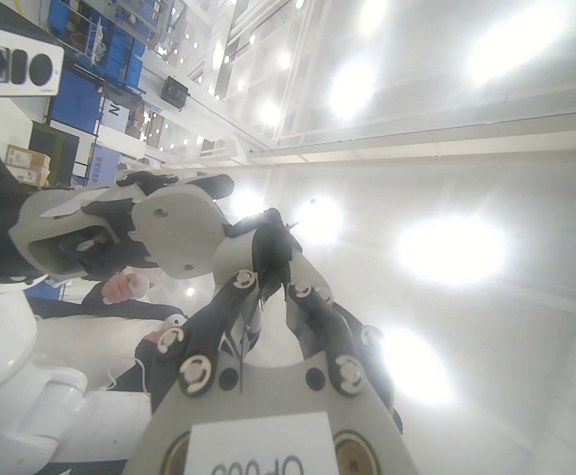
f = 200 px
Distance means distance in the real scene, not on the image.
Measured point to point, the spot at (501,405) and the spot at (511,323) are 0.6m apart.
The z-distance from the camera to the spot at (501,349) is 1.6m.
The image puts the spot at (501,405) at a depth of 1.5m.
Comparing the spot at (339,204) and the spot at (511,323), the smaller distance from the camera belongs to the spot at (511,323).
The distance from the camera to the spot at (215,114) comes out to 3.5m.
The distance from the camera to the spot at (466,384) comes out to 1.6m.
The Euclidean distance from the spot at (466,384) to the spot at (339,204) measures 2.1m.
